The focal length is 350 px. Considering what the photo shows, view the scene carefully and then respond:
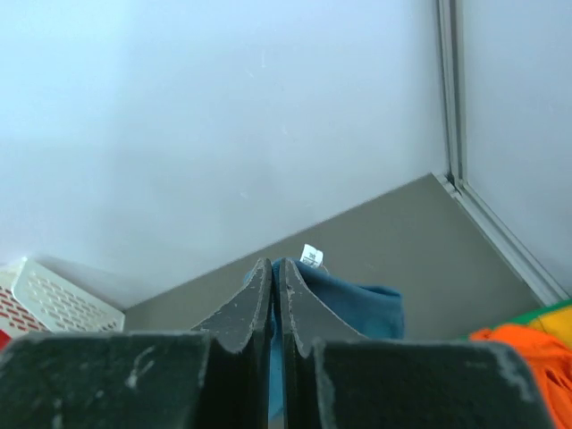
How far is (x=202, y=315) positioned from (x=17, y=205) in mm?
406

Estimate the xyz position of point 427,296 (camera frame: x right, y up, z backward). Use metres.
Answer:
(0.246, -0.137, -0.605)

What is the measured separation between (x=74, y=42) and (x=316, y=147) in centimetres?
40.6

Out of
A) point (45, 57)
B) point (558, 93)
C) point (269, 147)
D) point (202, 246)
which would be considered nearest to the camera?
point (558, 93)

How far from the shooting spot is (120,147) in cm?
57.8

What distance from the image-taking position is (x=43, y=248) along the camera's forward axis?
2.255ft

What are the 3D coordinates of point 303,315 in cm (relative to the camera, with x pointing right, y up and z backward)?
(0.4, -2.4, -8.6)

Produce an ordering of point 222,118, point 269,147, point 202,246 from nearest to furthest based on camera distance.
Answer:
point 222,118
point 269,147
point 202,246

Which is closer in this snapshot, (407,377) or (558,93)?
(407,377)

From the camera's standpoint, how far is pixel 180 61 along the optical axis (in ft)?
1.659

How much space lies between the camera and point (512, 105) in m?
0.486

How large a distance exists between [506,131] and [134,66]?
563mm

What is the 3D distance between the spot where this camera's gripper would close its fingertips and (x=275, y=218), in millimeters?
617

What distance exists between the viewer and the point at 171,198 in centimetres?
67.0

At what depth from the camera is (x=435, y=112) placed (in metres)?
0.657

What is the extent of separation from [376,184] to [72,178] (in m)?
0.585

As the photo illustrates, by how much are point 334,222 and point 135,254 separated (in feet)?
1.438

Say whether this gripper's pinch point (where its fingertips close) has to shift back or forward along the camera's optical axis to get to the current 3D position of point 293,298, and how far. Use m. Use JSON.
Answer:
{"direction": "back", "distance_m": 0.050}

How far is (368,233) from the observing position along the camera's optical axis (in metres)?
0.729

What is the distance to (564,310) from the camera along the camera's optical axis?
45.1cm

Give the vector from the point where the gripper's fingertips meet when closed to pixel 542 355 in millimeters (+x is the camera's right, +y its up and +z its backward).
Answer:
(317, -148, -274)

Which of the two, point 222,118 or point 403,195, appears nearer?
point 222,118

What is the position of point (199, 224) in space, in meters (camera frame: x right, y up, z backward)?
(-0.180, -0.015, -0.732)

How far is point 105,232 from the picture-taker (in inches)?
27.28

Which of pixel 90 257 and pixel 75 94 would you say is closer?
pixel 75 94

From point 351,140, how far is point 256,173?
192mm

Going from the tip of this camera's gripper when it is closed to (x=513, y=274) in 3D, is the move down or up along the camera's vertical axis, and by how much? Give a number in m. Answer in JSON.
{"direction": "down", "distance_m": 0.074}
